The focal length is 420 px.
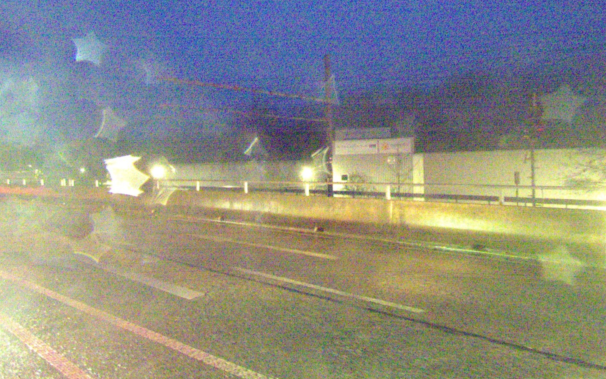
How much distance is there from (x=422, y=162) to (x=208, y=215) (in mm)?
34928

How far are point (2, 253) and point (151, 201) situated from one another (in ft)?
22.5

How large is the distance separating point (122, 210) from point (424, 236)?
37.7 ft

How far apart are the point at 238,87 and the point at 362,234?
1584cm

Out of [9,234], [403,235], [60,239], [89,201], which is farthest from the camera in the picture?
[89,201]

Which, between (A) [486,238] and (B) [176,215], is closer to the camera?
(A) [486,238]

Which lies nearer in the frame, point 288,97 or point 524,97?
point 524,97

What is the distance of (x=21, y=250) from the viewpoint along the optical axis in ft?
25.8

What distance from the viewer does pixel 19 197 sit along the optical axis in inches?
851

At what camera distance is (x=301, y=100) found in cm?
2754

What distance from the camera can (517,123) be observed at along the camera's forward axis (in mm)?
14067

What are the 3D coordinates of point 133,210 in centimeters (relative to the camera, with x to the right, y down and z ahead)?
(-615, 74, 1490)

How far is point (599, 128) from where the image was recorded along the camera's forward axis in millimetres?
25181

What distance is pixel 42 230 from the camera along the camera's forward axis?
432 inches

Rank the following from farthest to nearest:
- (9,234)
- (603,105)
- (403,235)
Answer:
(603,105), (9,234), (403,235)

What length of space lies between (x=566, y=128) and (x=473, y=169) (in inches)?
730

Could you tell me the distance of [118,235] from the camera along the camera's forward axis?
9.60 metres

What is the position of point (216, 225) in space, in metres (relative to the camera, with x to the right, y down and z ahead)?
(-2.41, 0.97, 11.57)

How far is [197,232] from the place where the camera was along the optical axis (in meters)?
10.00

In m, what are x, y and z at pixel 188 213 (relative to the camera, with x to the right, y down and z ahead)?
(-3.58, 0.72, 12.91)

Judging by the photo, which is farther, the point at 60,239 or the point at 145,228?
the point at 145,228

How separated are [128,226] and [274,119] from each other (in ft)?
49.2

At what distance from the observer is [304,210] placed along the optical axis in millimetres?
10291
